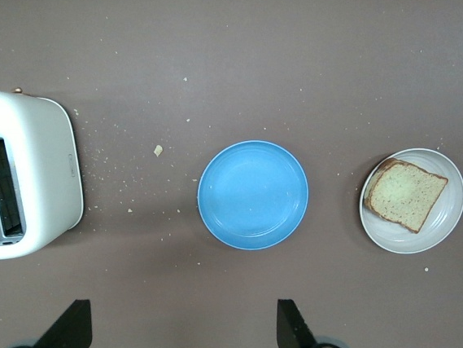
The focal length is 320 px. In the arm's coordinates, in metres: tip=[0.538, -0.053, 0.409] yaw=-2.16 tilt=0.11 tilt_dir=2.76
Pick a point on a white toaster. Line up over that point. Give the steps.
White toaster: pixel (19, 134)
Going straight down, the gripper lands at: (194, 176)
Error right in the image: about -0.219 m
Error up in the image: about 0.085 m
Image right, in the arm's axes = (cos(yaw), sin(yaw)) = (cos(-2.16), sin(-2.16)) = (-0.556, -0.831)
Image up, in the arm's axes = (-sin(yaw), cos(yaw)) = (0.831, -0.556)
Move = error right * image right + error up * image up = -0.219 * (-0.556, -0.831) + 0.085 * (0.831, -0.556) = (0.192, 0.135) m
Target = tip + move = (0.538, -0.053) + (0.192, 0.135) = (0.730, 0.082) m
Distance to move = sqrt(0.192^2 + 0.135^2) = 0.235 m
Lined up before moving (within 0.02 m)? 0.235 >= 0.02, so no
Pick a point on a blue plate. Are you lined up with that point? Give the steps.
Blue plate: pixel (252, 195)
Going straight down, the gripper lands at: (194, 176)
Error right in the image: about 0.107 m
Error up in the image: about -0.037 m
Image right, in the arm's axes = (cos(yaw), sin(yaw)) = (cos(-2.16), sin(-2.16)) = (-0.556, -0.831)
Image up, in the arm's axes = (-sin(yaw), cos(yaw)) = (0.831, -0.556)
Move = error right * image right + error up * image up = 0.107 * (-0.556, -0.831) + (-0.037) * (0.831, -0.556) = (-0.090, -0.068) m
Target = tip + move = (0.538, -0.053) + (-0.090, -0.068) = (0.448, -0.121) m
Distance to move = sqrt((-0.090)^2 + (-0.068)^2) = 0.113 m
Lined up (within 0.02 m)? 0.113 >= 0.02, so no
